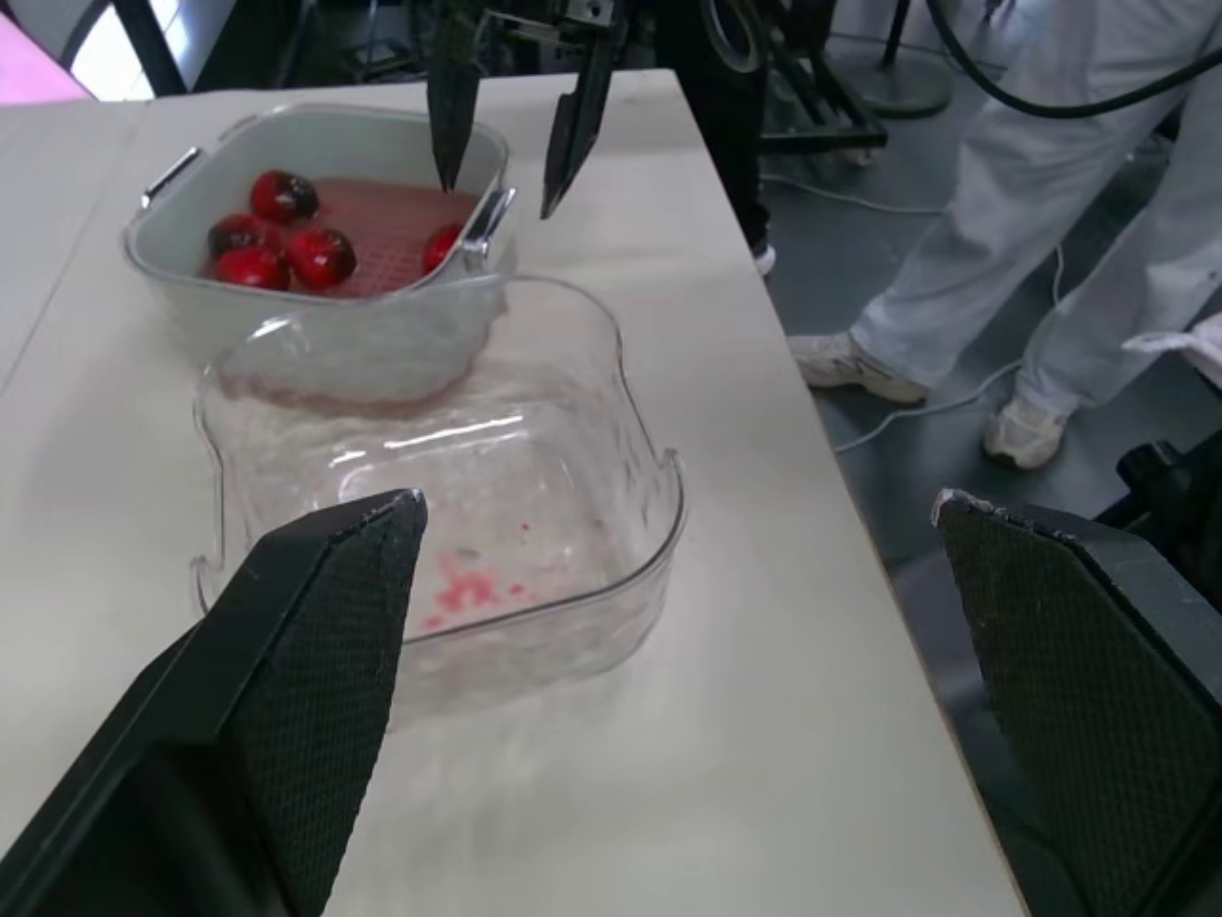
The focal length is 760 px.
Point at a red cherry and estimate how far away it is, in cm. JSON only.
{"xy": [281, 195], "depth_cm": 37.6}
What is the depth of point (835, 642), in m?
0.282
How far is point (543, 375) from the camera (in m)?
0.367
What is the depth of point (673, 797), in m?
0.247
